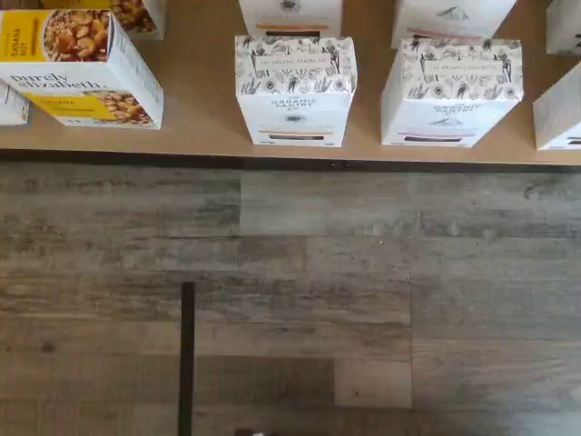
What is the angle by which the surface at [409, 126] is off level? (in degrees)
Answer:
88
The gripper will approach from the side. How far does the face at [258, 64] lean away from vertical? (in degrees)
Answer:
85
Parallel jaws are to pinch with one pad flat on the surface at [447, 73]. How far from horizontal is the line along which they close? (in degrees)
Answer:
85
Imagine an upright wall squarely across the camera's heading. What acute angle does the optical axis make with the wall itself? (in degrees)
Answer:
9
